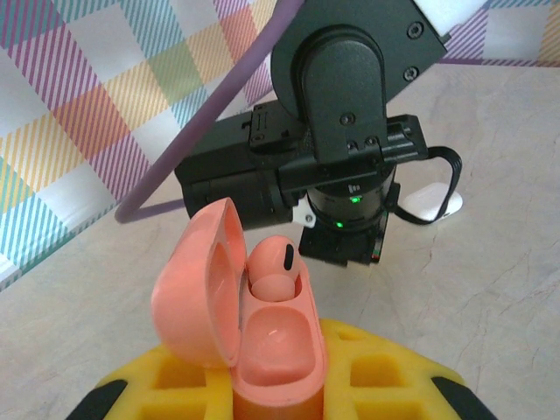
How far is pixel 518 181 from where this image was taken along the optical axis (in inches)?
15.43

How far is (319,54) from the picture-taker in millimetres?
130

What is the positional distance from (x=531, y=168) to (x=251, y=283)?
0.44 metres

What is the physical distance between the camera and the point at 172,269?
0.06 meters

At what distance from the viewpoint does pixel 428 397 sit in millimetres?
56

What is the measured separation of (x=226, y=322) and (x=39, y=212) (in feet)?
1.87

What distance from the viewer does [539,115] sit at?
46.7 cm

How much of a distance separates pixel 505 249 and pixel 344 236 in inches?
6.96

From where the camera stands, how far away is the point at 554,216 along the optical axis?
346mm

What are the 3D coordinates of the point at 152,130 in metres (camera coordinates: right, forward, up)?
(-0.221, 0.619, 0.145)

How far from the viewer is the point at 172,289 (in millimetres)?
60

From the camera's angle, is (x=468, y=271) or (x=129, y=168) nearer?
(x=468, y=271)

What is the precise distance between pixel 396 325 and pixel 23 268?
54.4 centimetres

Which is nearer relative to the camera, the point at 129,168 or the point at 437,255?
the point at 437,255

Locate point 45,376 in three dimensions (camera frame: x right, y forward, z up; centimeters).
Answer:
(-24.3, 36.0, -17.6)

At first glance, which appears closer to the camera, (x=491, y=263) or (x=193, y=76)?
(x=491, y=263)

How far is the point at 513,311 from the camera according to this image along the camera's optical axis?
0.29 metres

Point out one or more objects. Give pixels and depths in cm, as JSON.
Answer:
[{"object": "salmon-pink charging case", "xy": [276, 346], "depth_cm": 7.6}, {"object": "small white rounded case", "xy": [429, 204], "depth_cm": 37.4}]
